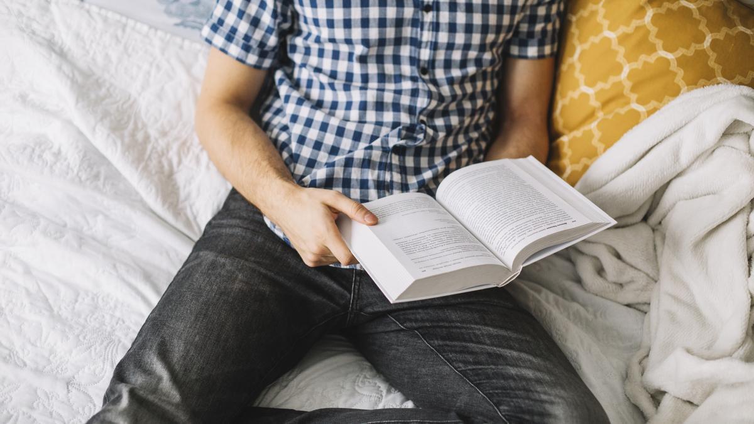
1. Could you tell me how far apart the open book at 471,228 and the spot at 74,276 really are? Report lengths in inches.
I get 19.0 in.
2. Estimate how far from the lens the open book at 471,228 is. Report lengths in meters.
Depth: 0.906 m.
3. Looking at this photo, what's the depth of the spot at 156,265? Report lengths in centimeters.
It's about 104.4 cm away.
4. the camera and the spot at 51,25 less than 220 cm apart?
yep
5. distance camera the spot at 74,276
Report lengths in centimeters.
Estimated at 99.6 cm.
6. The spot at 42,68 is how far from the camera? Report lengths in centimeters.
It's 111.0 cm away.
